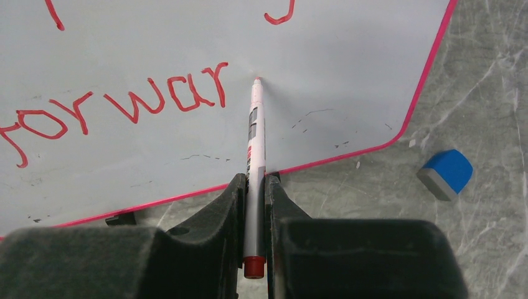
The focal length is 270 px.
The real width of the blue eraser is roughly 6 centimetres.
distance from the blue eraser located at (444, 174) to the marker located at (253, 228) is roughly 28 centimetres
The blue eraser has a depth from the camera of 30 centimetres.
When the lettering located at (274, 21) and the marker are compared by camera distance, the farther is the lettering.
